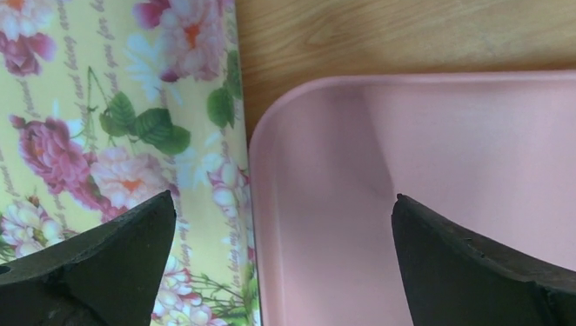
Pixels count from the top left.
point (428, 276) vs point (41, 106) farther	Point (41, 106).
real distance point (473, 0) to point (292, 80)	69 mm.
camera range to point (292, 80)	145 mm.
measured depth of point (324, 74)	142 mm.
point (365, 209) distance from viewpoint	160 mm.
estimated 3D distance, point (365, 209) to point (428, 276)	50 mm.
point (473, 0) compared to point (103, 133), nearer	Point (473, 0).
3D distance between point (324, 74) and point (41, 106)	117 mm.
